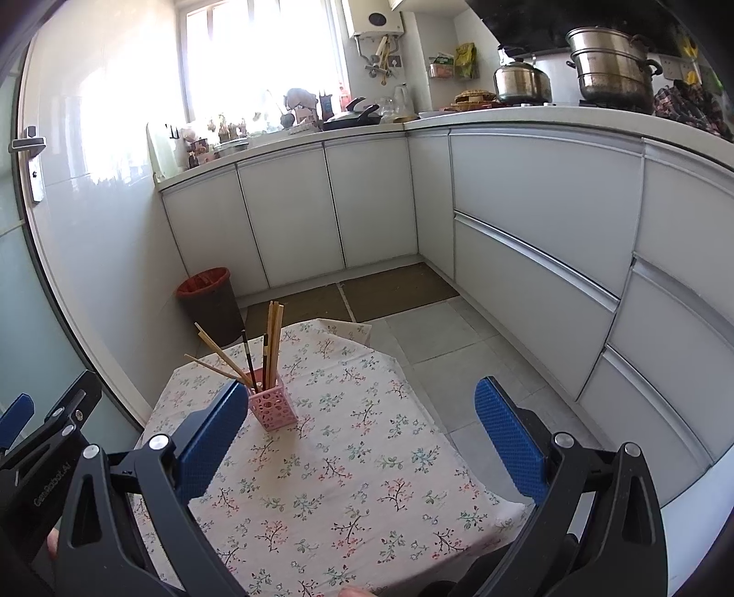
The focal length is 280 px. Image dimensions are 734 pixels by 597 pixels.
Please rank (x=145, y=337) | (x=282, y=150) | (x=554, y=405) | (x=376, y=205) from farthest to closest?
(x=376, y=205), (x=282, y=150), (x=145, y=337), (x=554, y=405)

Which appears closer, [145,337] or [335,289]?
[145,337]

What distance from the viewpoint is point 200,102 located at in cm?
130.0

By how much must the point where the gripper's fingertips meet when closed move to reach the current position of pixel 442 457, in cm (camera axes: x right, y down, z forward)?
(12.7, 21.0, 26.5)

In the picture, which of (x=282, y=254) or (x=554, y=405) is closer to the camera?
(x=554, y=405)

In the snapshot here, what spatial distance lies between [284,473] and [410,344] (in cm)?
71.5

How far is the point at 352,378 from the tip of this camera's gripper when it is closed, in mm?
469

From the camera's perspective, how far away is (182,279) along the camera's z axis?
46.28 inches

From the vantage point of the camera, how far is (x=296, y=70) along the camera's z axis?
1365mm

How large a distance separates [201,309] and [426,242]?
3.615 feet

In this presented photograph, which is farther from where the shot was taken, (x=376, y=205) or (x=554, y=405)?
(x=376, y=205)

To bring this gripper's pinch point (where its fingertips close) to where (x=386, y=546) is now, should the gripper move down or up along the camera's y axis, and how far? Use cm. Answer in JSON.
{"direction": "down", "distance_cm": 29.9}

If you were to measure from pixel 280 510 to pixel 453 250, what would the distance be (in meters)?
1.069

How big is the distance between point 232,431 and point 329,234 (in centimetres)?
132.3

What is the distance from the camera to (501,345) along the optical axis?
3.100 ft

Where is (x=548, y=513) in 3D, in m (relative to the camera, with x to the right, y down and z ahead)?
(0.042, 0.047, 0.040)

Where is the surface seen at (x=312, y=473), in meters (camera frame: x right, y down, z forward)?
(-0.082, 0.281, 0.403)

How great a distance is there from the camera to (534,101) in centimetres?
66.0

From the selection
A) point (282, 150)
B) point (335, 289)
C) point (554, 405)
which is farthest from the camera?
point (335, 289)

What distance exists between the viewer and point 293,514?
1.114 feet

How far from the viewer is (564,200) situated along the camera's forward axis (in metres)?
0.493

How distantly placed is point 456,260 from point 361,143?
686 mm

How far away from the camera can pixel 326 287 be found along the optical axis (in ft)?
4.920

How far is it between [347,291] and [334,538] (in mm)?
1207

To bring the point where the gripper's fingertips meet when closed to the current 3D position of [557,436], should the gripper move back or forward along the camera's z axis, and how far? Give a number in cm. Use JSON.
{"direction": "back", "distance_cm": 6.4}

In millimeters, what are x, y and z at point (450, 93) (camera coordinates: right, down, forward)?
(522, -1236, 1270)

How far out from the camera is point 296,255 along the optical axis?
4.459ft
